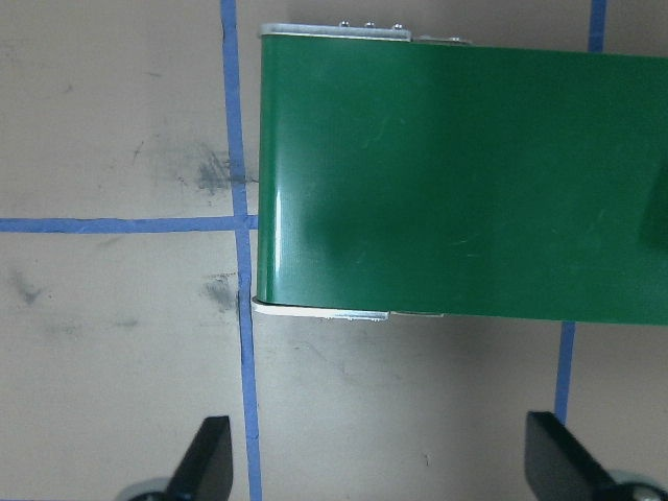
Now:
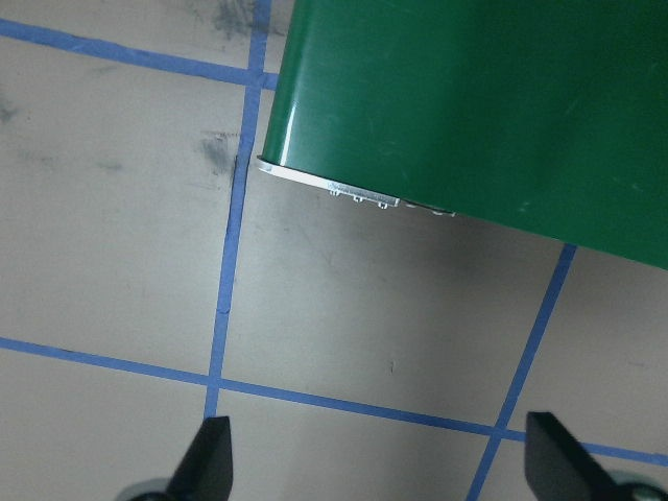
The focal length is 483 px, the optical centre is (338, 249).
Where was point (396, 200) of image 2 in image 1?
[385, 314]
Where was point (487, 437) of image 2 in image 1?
out of view
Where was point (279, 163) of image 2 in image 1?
[273, 302]
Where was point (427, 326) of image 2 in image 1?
[451, 413]
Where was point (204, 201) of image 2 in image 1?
[216, 338]
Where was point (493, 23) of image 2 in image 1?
[435, 147]
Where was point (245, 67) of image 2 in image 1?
[231, 214]
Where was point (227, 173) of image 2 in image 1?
[232, 309]
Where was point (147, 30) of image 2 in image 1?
[141, 202]
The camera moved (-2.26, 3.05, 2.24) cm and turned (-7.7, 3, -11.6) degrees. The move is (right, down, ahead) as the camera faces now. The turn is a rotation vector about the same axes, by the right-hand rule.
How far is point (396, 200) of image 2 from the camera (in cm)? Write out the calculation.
Same point in image 1: (385, 314)
Lens distortion: small
Without the rotation = (385, 314) rotated by (7.7, -3, 11.6) degrees = (352, 254)
Parallax in y = 254 − 200 = 54 px
Pixels from centre = 254 − 249 = 5 px
Depth = (focal length × move down − pixels from centre × move ahead) / parallax = (483 × 3.05 − 5 × 2.24) / 54 = (1473.15 − 11.2) / 54 = 1461.95 / 54 = 27.1 cm
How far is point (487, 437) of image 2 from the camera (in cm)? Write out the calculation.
Same point in image 1: out of view, so can't triangulate
Depth by eye ≈ 40.5 cm
